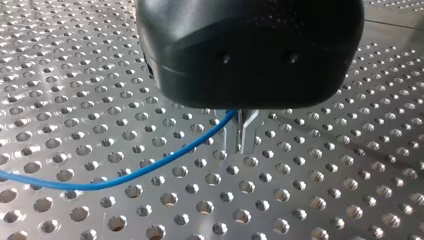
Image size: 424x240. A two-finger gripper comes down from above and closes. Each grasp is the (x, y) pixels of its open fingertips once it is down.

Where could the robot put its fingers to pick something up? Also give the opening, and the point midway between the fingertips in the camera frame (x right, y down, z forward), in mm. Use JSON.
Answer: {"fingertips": [[145, 195], [151, 160]], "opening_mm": 24, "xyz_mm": [-36, 26, 165]}

